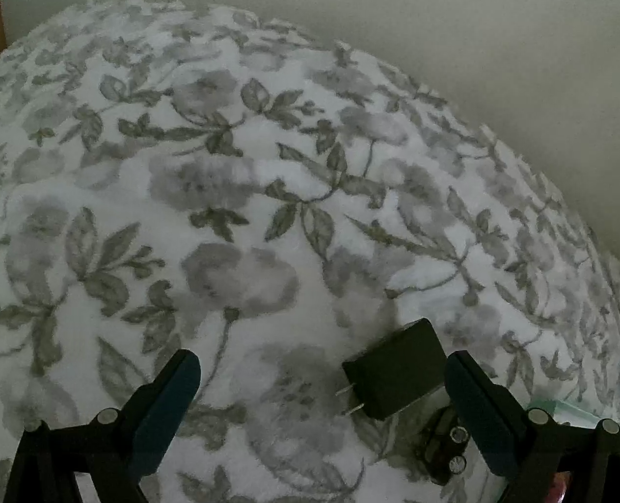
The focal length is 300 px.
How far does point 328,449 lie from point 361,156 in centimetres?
21.6

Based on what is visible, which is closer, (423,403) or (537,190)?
(423,403)

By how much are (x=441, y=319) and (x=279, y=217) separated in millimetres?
133

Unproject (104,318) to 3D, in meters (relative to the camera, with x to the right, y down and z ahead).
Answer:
(-0.122, 0.038, 0.146)

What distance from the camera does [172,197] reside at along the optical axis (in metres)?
0.185

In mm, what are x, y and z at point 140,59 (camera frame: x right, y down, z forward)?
(-185, -211, 241)

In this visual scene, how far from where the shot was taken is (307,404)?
6.11 inches

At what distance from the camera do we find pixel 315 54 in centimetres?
29.6

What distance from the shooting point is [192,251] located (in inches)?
6.91

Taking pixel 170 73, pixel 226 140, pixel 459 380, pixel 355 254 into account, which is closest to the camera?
pixel 459 380

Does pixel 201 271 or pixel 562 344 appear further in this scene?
pixel 562 344

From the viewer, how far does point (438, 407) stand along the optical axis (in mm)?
170

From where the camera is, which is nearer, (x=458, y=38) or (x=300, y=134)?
(x=300, y=134)

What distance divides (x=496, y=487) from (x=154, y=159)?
36.0 cm

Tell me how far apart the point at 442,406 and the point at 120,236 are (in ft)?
0.792

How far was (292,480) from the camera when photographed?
0.440 feet

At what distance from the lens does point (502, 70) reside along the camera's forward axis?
283mm

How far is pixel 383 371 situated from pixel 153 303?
0.440 ft

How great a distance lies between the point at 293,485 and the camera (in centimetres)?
13.3

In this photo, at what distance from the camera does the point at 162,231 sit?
0.577ft

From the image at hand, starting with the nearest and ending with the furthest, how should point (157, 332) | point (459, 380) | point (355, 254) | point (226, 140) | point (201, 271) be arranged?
point (459, 380), point (157, 332), point (201, 271), point (355, 254), point (226, 140)

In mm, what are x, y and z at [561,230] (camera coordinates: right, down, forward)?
(324, -33, 290)

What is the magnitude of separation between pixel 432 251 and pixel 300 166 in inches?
4.45
